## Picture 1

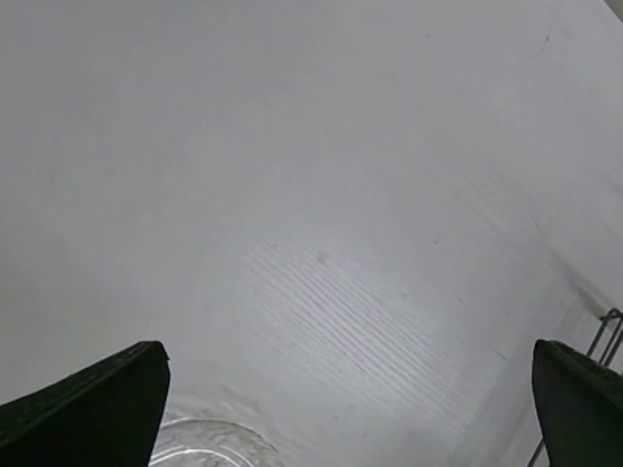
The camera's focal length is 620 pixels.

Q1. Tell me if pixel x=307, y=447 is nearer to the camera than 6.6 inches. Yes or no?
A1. No.

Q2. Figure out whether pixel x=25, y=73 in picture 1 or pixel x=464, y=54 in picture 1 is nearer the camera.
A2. Pixel x=25, y=73 in picture 1.

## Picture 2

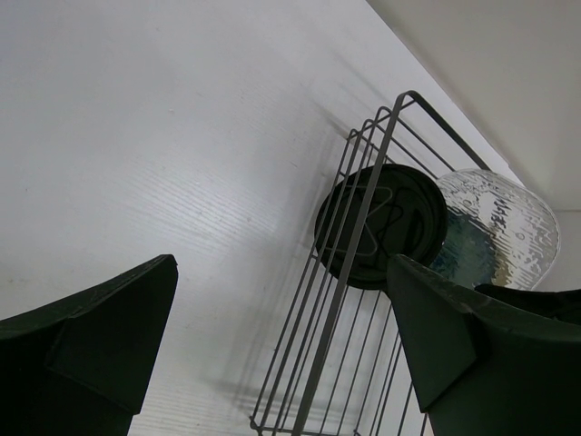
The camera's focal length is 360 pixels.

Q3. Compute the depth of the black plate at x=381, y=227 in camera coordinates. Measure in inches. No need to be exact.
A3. 15 inches.

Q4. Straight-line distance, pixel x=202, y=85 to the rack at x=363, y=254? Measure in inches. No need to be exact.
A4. 10 inches.

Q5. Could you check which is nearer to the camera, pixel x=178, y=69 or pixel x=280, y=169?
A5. Pixel x=178, y=69.

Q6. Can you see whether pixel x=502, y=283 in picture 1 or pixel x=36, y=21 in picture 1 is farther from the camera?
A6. Pixel x=502, y=283 in picture 1.

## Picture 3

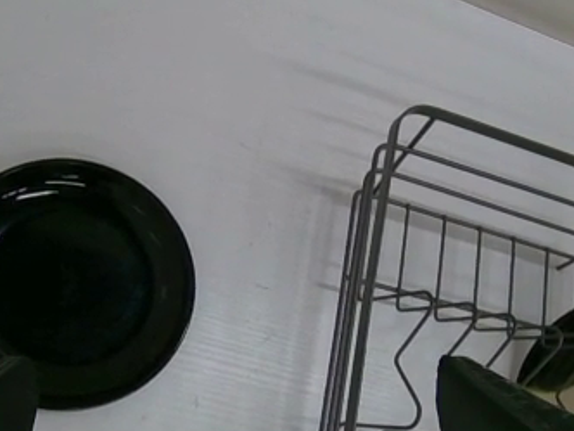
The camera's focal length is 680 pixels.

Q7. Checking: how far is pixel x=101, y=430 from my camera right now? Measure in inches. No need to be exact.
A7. 15 inches.

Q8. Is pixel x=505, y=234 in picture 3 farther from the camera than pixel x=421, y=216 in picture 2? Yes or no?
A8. Yes.

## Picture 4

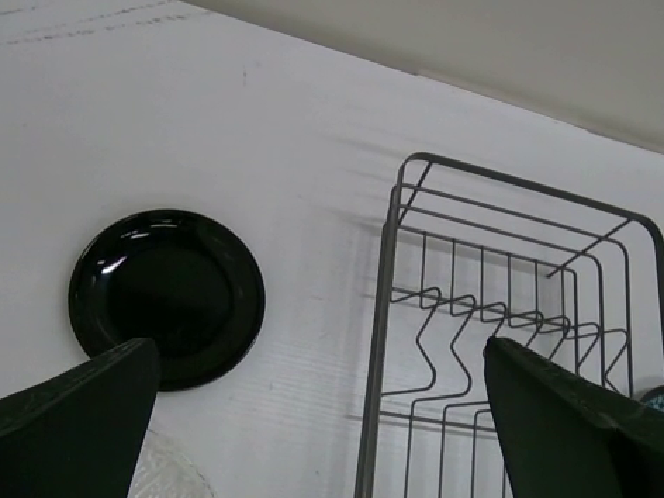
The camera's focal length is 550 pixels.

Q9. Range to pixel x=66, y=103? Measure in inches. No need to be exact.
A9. 19 inches.

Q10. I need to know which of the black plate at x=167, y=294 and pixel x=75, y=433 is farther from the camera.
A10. The black plate at x=167, y=294.

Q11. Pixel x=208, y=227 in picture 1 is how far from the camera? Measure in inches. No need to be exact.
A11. 14 inches.

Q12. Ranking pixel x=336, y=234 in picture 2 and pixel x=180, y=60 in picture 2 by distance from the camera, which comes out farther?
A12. Pixel x=336, y=234 in picture 2.

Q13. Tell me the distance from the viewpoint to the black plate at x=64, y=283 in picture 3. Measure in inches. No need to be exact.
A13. 16 inches.

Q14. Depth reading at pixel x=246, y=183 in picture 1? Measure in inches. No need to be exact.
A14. 15 inches.

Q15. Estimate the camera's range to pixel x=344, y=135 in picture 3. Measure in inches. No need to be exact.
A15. 20 inches.

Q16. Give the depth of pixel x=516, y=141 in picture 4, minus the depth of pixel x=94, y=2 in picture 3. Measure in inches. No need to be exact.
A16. 6 inches.

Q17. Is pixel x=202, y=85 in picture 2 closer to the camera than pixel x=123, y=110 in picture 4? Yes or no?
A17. Yes.

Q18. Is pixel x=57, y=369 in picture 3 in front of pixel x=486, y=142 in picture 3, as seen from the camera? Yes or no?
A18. Yes.

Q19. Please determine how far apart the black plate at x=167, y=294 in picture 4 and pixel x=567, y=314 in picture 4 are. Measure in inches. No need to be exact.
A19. 15 inches.

